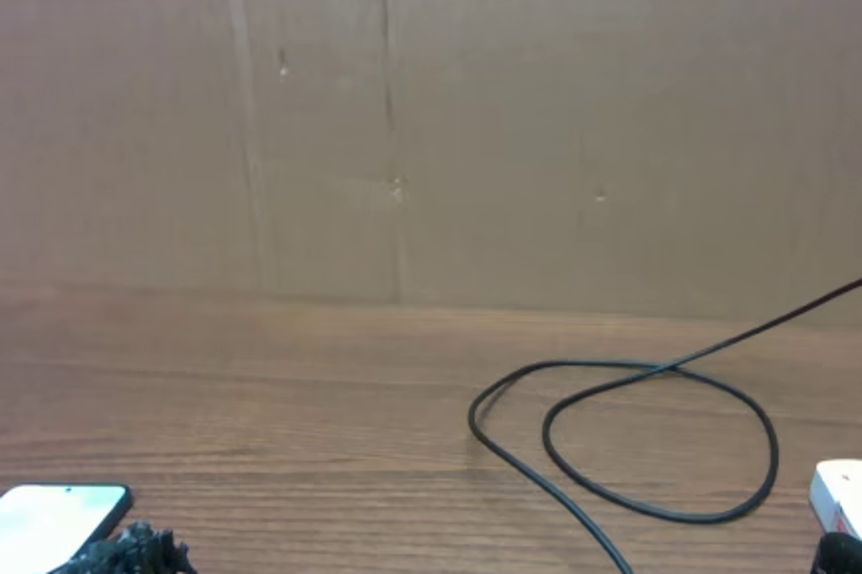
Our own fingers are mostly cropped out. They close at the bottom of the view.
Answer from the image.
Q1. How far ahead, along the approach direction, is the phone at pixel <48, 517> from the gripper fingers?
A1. 20.6 cm.

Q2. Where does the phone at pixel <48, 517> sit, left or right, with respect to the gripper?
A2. Left.

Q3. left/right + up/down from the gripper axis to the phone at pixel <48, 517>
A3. Left: 25.2 cm and down: 17.3 cm.

